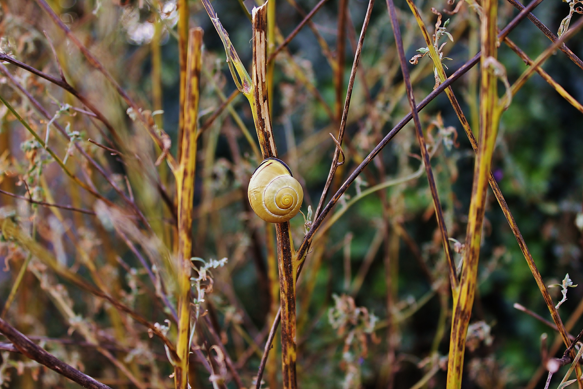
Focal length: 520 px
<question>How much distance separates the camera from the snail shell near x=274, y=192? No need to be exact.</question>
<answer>17 cm</answer>
